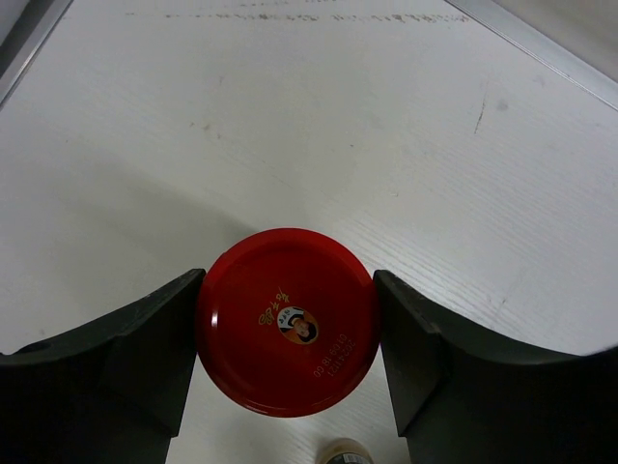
From where the picture was taken, the surface at <48, 433> is about 6.1 centimeters away.
The surface at <613, 217> has a depth from the camera of 28.4 centimeters.
From where the picture was taken, the surface at <136, 296> is about 25.6 centimeters away.
When the surface at <15, 399> and the surface at <321, 47> are compared by camera distance, the farther is the surface at <321, 47>.
